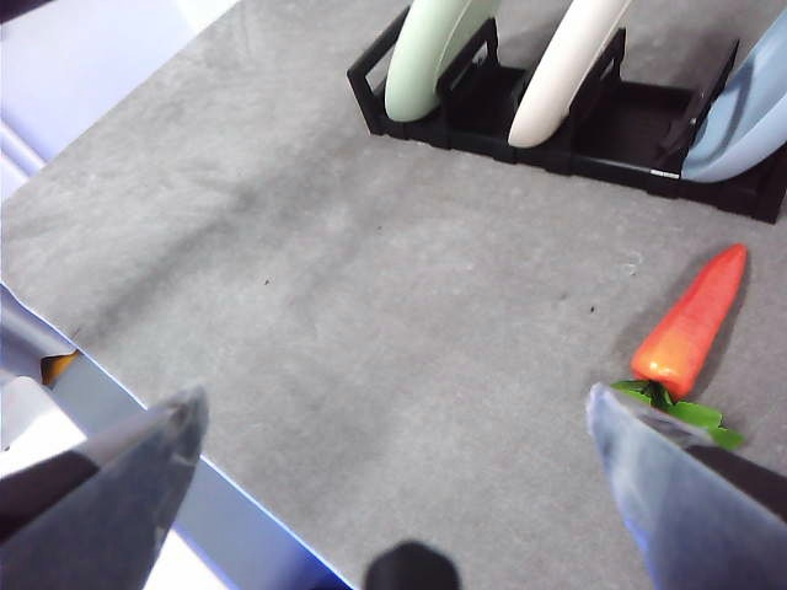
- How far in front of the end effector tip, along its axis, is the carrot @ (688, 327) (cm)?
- 21.4 centimetres
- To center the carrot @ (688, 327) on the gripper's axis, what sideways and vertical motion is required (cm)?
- right: 18.5 centimetres and down: 7.9 centimetres
